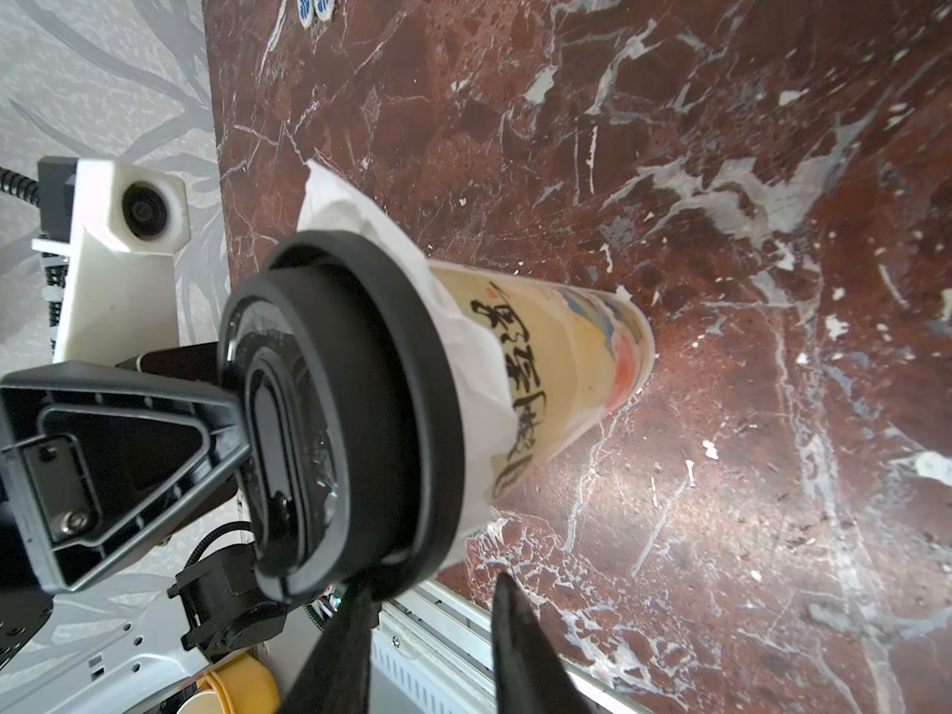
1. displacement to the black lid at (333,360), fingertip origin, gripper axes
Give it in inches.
left 0.7 inches, then up 2.1 inches, then forward 0.2 inches
